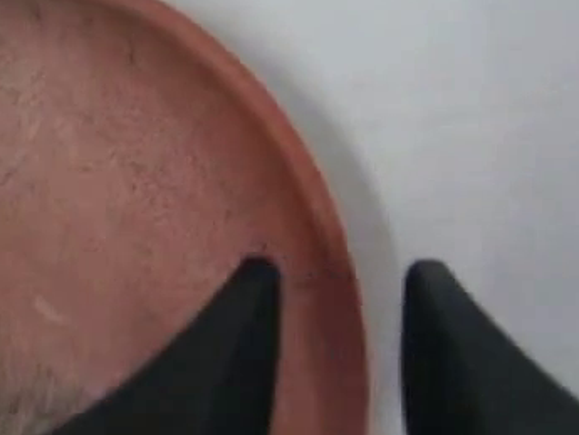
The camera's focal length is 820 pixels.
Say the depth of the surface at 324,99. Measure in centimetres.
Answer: 17.6
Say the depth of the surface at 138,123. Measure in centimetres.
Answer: 16.8
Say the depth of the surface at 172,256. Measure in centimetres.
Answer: 17.0
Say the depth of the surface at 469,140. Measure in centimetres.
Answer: 17.2
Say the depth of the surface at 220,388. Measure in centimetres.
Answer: 8.5
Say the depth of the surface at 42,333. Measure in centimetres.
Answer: 17.4
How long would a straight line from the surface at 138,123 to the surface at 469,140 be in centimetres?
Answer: 6.9
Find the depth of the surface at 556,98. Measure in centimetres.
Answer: 16.8
